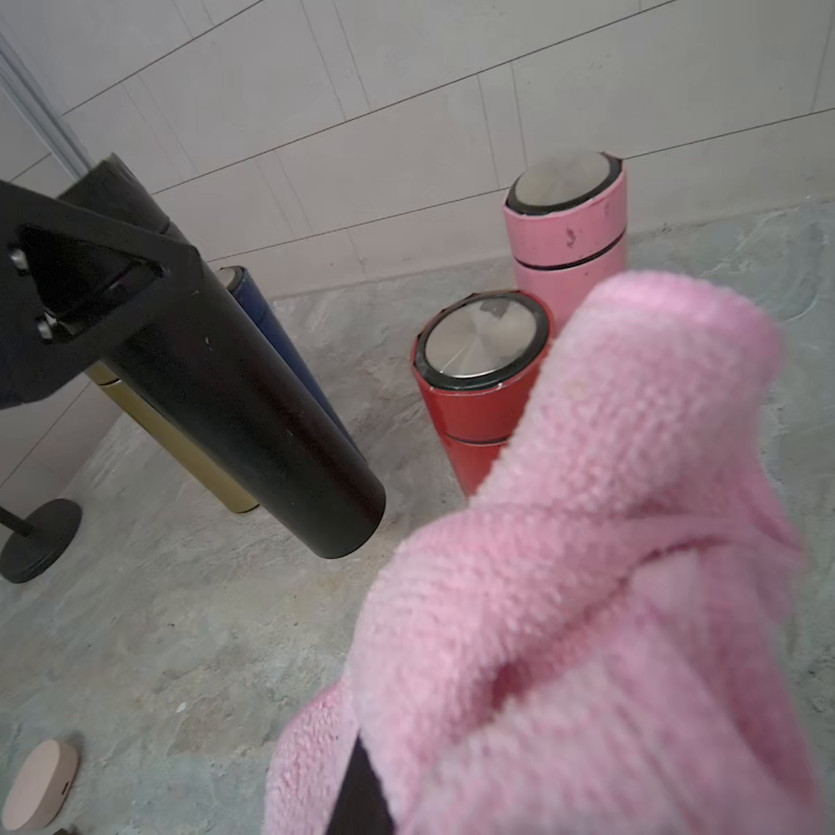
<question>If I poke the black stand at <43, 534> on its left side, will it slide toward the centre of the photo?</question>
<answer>Yes</answer>
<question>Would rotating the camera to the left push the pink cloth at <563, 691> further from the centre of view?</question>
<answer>Yes</answer>
